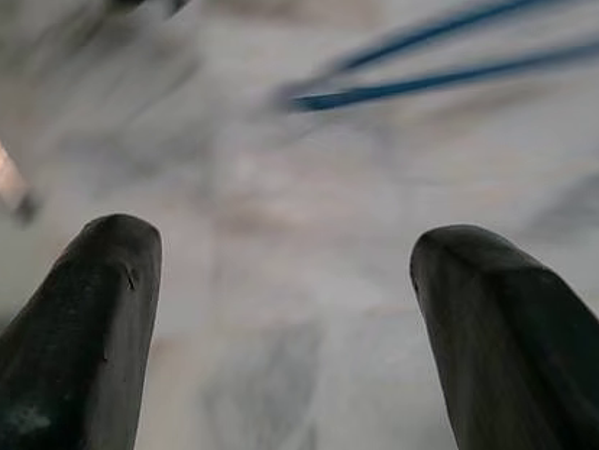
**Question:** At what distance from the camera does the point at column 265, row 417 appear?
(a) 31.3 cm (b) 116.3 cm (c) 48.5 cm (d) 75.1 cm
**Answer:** d

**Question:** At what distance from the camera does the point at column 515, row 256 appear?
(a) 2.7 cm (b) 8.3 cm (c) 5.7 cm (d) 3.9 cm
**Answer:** b

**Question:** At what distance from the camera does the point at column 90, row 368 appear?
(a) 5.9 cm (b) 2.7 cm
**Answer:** a

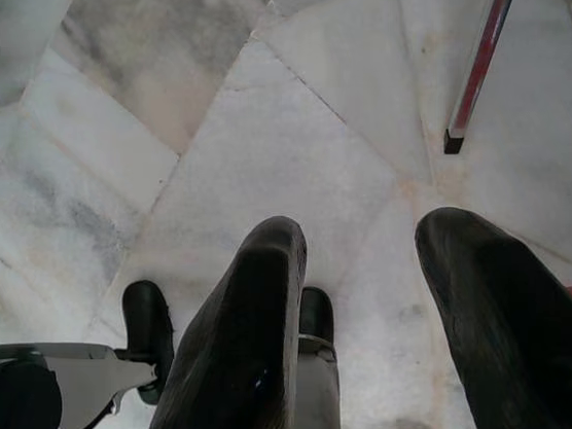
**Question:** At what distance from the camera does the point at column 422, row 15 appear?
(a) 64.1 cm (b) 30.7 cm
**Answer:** a

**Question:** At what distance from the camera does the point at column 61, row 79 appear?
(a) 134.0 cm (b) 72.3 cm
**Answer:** b

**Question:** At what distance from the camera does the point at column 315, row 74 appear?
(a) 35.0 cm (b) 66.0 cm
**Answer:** b

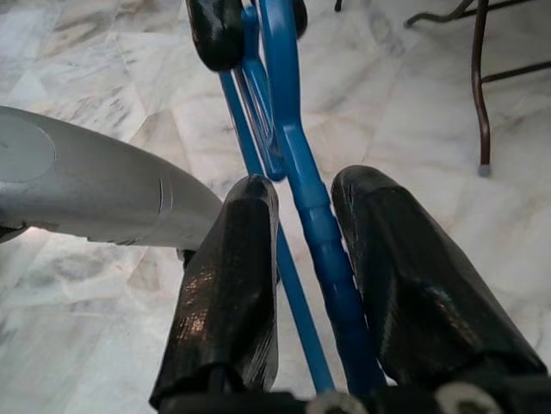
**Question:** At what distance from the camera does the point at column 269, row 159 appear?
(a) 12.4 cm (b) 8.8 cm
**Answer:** a

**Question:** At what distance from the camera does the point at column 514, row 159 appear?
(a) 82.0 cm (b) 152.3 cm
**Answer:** a

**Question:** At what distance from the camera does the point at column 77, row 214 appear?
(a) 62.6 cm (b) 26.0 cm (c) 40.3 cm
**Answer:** b

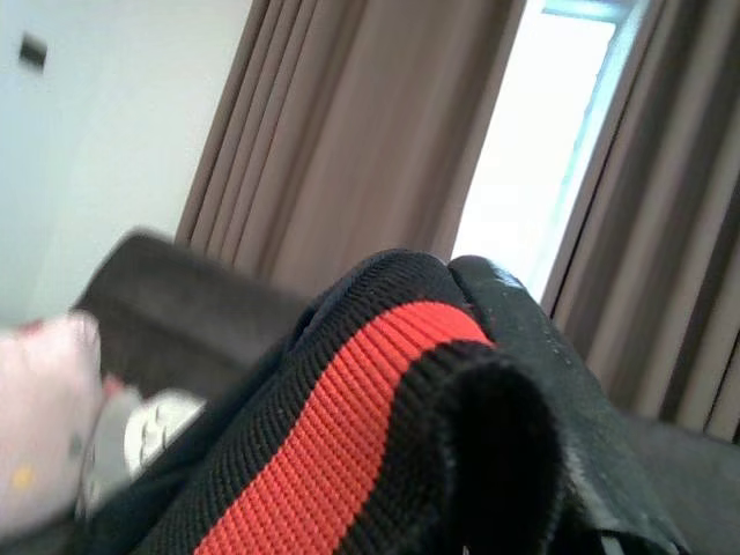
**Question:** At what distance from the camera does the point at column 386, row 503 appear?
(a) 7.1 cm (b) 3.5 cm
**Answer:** a

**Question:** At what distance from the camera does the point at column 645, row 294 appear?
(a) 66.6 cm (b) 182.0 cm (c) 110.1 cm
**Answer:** c

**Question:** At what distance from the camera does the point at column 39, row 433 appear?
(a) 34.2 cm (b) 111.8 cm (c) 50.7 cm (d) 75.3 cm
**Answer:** d

